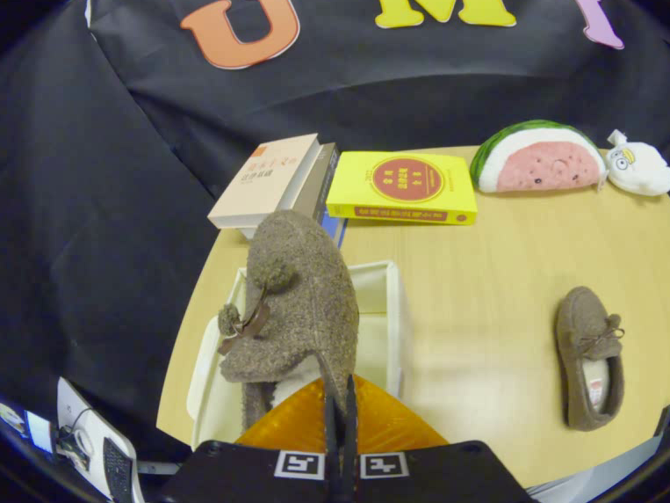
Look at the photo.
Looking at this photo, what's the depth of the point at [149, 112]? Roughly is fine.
69 centimetres.

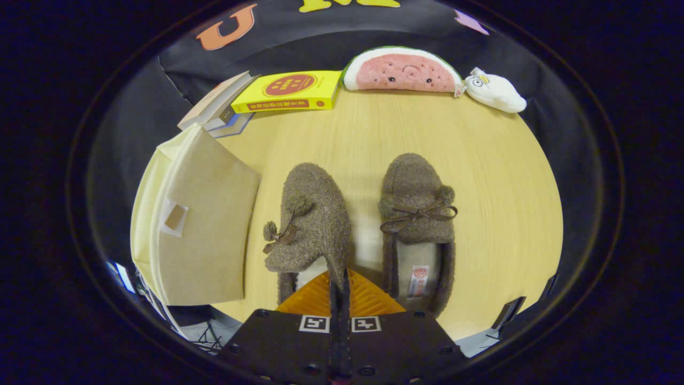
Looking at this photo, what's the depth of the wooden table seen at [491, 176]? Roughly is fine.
23 centimetres.

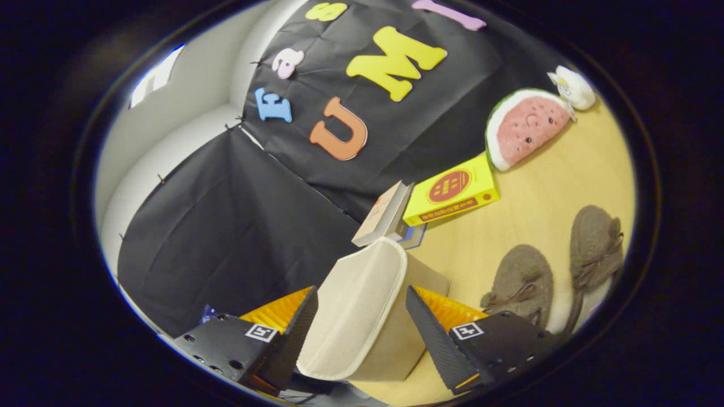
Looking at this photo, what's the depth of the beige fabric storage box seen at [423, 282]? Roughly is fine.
22 centimetres.

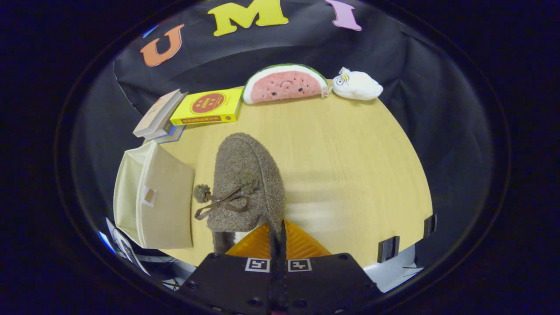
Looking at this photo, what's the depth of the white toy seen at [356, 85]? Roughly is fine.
38 centimetres.

